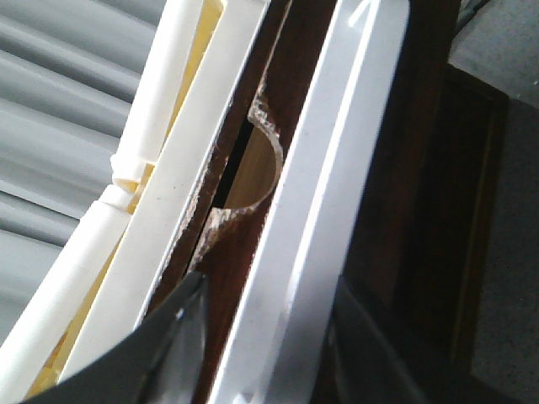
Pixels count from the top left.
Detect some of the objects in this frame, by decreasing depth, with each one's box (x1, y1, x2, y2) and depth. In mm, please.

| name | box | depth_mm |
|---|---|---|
| gray corrugated panel | [0, 0, 155, 73] | 867 |
| white plastic cable duct | [0, 0, 164, 403] | 826 |
| gray corrugated panel | [0, 16, 140, 102] | 799 |
| gray corrugated panel | [0, 50, 130, 137] | 783 |
| gray corrugated panel | [0, 98, 119, 199] | 759 |
| gray corrugated panel | [0, 156, 95, 219] | 718 |
| gray corrugated panel | [0, 192, 78, 247] | 695 |
| gray corrugated panel | [0, 230, 61, 343] | 693 |
| dark brown wooden board | [393, 66, 508, 370] | 276 |
| dark brown wooden board | [149, 0, 288, 311] | 276 |
| white plastic cable duct | [112, 0, 204, 186] | 261 |
| white plastic cable duct | [61, 0, 269, 380] | 234 |
| dark brown wooden board | [191, 0, 335, 404] | 170 |
| dark brown wooden board | [345, 0, 460, 305] | 132 |
| silver metal bar | [209, 0, 408, 404] | 101 |

